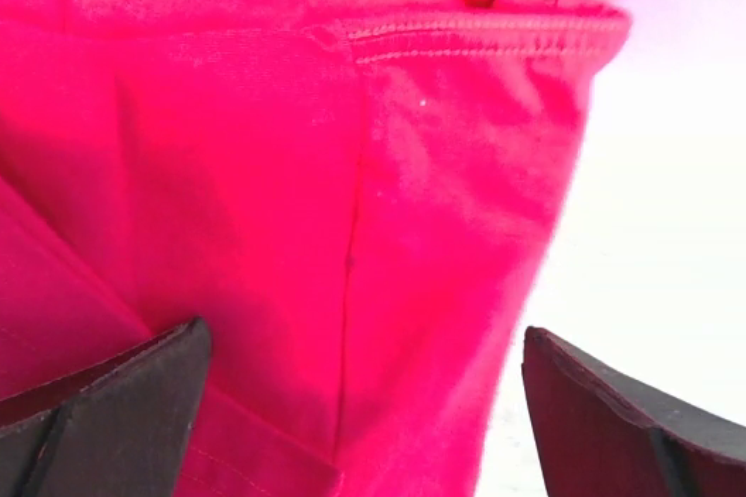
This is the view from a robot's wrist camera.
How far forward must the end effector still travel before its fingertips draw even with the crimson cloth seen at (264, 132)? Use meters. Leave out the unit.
0.041
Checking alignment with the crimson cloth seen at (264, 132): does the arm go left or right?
left
